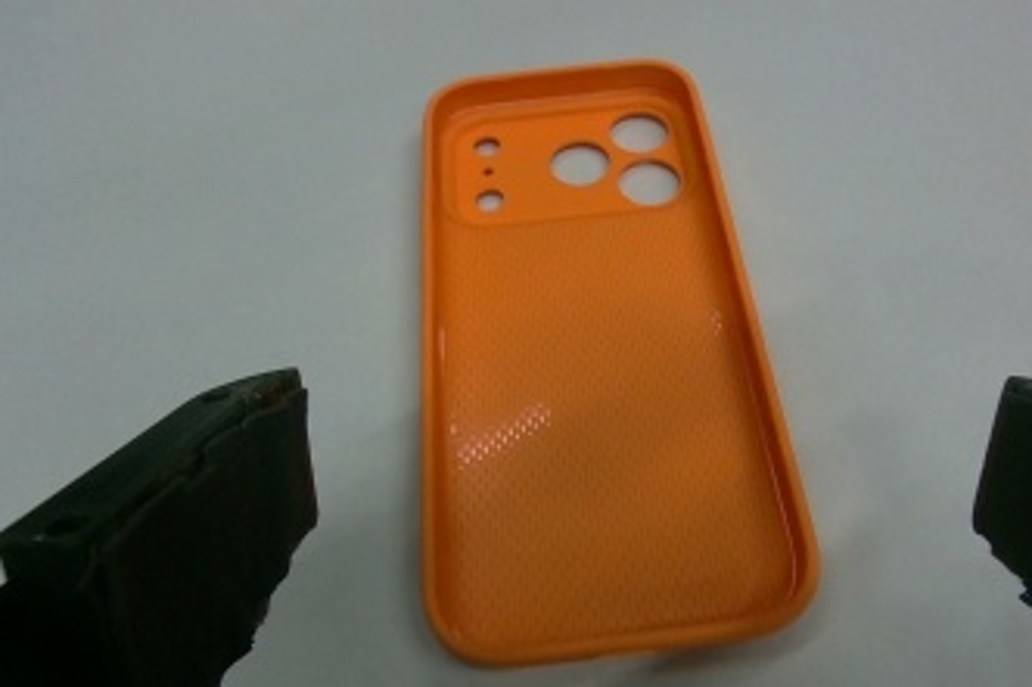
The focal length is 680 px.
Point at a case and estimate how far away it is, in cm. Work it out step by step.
Pixel: (607, 408)
Opposite edges: (425, 379), (762, 343)
Apparent size = √((762 - 425)² + (379 - 343)²) = 339 px
True size ≈ 7.6 cm
Depth = focal length · true size / apparent size = 680 · 7.6 / 339 = 15.2 cm
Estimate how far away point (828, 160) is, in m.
0.185
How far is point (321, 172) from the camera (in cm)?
19.0
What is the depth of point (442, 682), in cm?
12.5
